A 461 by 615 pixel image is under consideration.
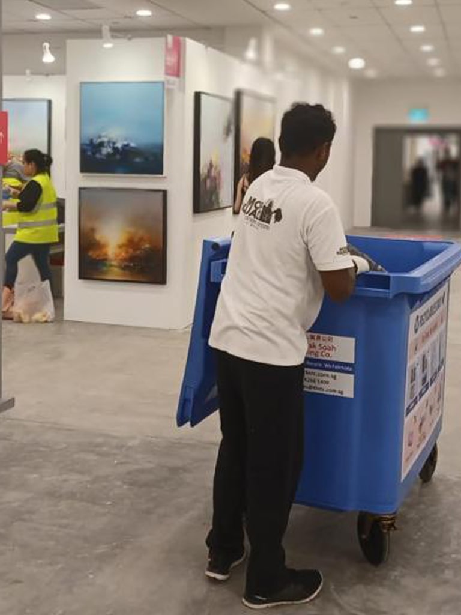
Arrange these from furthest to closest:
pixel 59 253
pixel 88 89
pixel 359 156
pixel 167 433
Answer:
pixel 359 156
pixel 59 253
pixel 88 89
pixel 167 433

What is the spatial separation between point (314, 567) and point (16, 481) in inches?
56.1

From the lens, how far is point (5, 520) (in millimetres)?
3404

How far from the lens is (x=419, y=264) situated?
3.74 metres

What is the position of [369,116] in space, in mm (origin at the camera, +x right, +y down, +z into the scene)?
(2778, -3823, 17844)

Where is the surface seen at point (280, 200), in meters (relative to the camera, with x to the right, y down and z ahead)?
(0.15, -0.31, 2.62)

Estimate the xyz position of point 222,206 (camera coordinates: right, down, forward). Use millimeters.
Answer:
(-73, -907, 8047)

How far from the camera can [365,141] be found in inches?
707

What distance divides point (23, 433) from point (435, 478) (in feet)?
6.63

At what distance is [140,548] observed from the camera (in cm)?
318

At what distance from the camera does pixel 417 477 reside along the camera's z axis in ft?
11.8

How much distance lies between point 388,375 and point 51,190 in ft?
17.3

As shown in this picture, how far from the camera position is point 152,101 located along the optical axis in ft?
23.4

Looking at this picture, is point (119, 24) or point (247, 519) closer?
point (247, 519)

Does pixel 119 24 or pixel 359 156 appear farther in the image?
pixel 359 156

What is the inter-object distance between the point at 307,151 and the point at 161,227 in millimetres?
4643

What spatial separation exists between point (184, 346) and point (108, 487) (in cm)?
291

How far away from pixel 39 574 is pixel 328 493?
1004 mm

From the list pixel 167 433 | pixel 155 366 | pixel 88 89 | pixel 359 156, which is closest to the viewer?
pixel 167 433

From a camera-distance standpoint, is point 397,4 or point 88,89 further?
point 397,4

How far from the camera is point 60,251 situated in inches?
332

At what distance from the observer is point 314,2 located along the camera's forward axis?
9.21 metres

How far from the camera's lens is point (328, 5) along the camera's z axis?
935 centimetres
